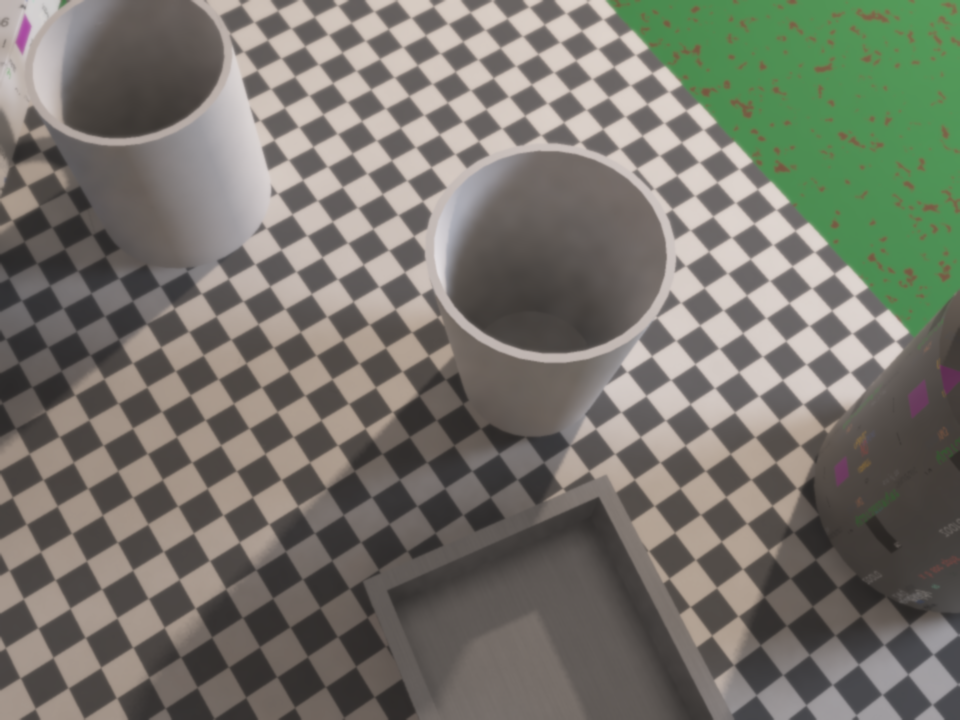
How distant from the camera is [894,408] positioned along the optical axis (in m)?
0.34

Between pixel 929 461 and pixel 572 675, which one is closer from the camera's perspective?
pixel 929 461

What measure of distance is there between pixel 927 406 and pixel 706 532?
0.399 feet

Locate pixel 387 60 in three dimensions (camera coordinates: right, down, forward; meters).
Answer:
(-0.044, -0.143, 0.510)

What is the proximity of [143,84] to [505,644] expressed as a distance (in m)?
0.28

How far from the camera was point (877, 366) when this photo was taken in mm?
450

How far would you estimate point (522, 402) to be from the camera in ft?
1.26

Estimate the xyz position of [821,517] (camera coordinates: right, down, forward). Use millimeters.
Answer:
(132, 61, 415)

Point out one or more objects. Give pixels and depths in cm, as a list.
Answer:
- mug (143, 90): 46.1 cm

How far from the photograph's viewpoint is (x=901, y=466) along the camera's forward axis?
343 millimetres

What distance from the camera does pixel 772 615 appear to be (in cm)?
40.7

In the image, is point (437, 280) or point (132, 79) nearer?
point (437, 280)

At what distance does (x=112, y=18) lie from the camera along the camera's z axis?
0.42m

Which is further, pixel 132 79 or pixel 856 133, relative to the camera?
pixel 856 133

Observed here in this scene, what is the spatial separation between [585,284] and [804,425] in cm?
10.9

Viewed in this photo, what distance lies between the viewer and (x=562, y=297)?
0.44m

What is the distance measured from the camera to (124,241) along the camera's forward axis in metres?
0.45

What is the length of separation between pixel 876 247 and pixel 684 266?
8.7 centimetres
